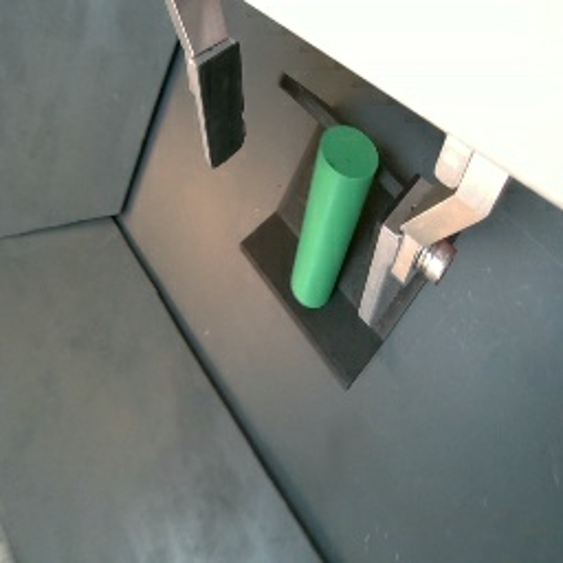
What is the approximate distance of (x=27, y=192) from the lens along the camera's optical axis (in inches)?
15.38

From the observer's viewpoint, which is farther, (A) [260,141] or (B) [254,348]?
(B) [254,348]

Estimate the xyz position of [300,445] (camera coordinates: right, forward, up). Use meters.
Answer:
(0.023, 0.310, -0.111)

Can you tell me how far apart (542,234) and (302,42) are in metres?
0.200

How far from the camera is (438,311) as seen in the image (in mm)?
240

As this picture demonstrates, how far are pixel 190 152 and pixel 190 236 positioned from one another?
0.210ft

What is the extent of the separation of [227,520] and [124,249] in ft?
0.828

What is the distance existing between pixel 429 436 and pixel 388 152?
0.159m

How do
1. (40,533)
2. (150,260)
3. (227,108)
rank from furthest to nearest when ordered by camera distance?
1. (150,260)
2. (40,533)
3. (227,108)

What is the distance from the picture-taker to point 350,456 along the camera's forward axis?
284 mm

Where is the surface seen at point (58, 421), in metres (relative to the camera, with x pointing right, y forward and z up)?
(-0.214, 0.336, -0.104)

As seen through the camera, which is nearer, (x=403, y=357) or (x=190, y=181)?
(x=403, y=357)

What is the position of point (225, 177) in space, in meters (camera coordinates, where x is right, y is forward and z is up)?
(-0.048, 0.329, 0.075)

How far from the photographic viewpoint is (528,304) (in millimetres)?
213

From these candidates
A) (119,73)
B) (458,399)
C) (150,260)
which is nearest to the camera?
(458,399)

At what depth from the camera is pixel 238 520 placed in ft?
1.003

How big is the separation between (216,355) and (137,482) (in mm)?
114

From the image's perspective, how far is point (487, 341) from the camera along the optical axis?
226 millimetres

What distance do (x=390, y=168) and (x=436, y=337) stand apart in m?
0.098

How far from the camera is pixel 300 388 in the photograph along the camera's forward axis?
1.000 ft

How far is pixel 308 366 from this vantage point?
29.8 cm

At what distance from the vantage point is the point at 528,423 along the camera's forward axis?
0.218m
